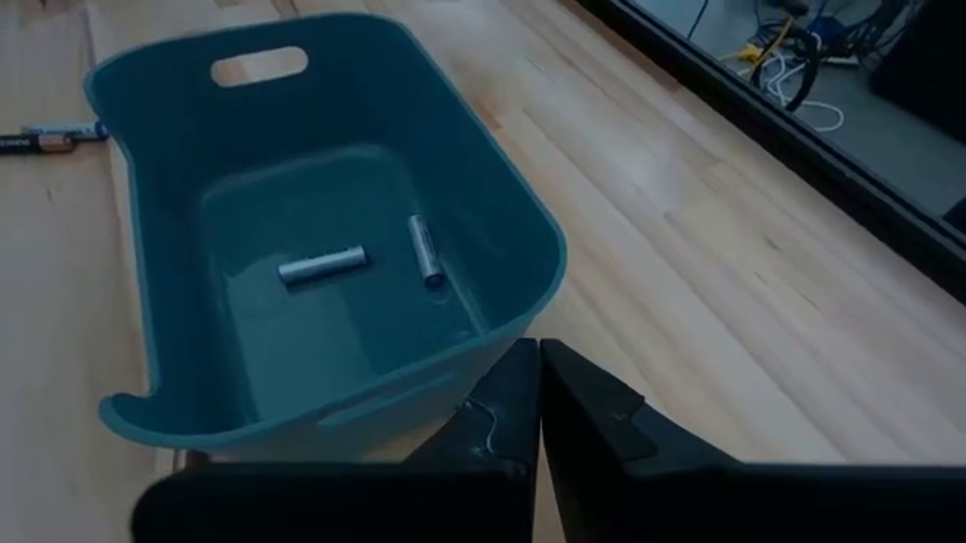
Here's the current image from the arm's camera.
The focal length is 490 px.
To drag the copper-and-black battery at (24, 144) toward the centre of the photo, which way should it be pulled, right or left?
right

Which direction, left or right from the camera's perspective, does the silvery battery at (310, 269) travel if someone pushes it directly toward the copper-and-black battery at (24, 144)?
left

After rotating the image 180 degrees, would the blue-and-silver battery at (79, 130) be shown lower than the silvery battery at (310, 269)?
yes

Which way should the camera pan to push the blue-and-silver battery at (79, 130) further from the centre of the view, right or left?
right

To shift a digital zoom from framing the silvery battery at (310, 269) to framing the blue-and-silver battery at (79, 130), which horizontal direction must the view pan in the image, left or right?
left

